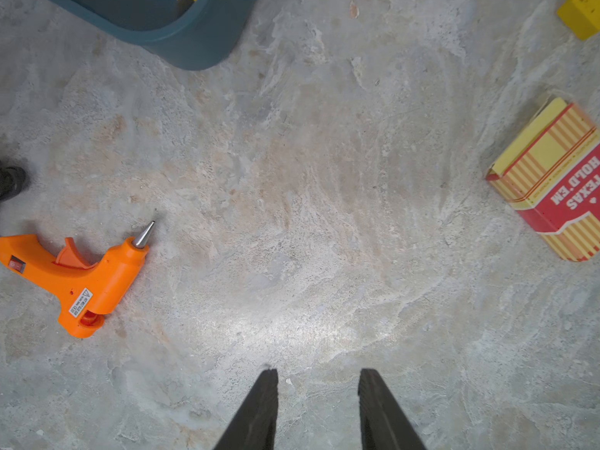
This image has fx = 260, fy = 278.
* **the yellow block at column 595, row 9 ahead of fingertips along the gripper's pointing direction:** 16.8 centimetres.
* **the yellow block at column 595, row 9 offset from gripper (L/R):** Right by 19.3 centimetres.
